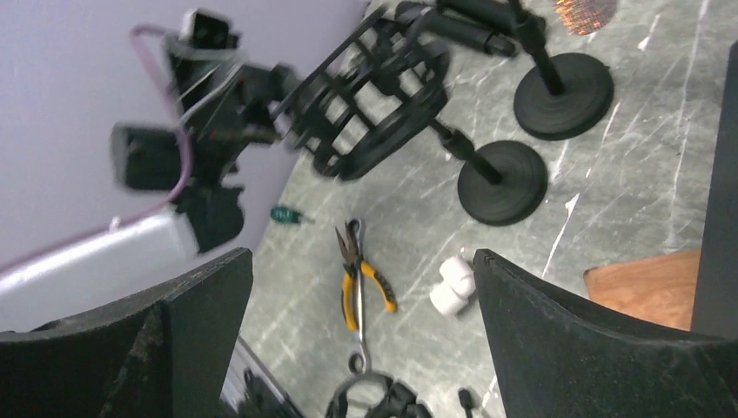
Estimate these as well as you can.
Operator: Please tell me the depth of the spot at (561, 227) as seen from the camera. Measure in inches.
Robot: 16.3
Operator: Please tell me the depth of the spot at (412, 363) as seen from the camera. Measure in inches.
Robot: 18.8
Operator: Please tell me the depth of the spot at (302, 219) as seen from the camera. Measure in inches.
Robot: 27.2
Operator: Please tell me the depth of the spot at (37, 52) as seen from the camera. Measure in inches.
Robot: 19.0
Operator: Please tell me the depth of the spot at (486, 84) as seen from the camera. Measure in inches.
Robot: 20.7
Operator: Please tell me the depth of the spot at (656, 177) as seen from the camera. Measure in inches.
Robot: 14.6
